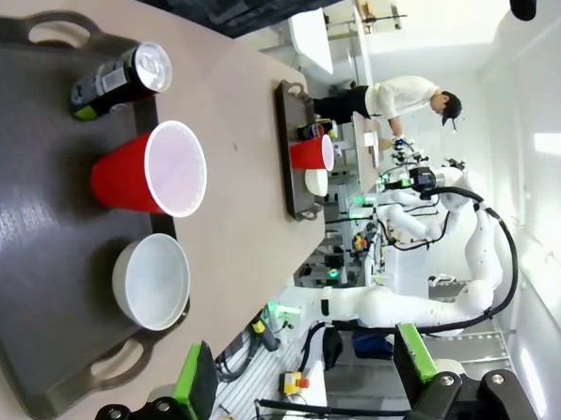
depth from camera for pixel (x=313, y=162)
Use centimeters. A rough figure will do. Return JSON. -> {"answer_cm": 97}
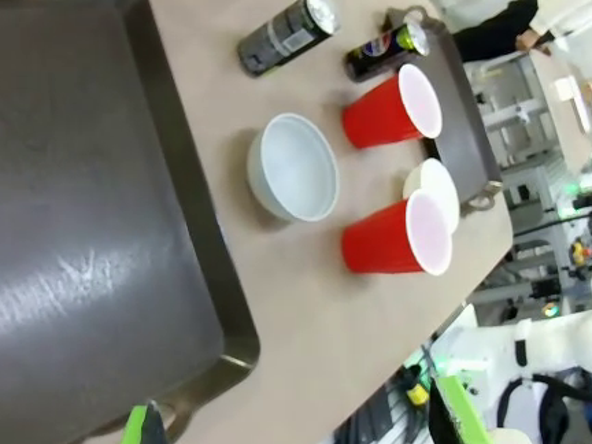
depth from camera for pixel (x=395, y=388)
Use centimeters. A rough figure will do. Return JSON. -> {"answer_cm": 92}
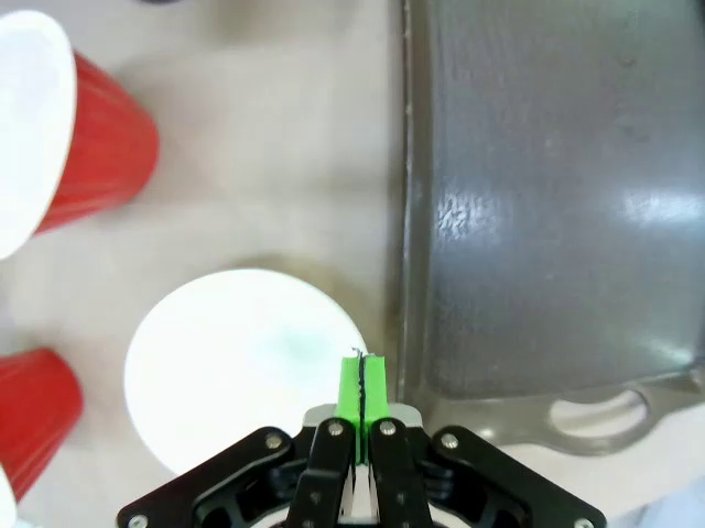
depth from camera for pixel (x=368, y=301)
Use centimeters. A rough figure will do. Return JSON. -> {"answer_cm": 22}
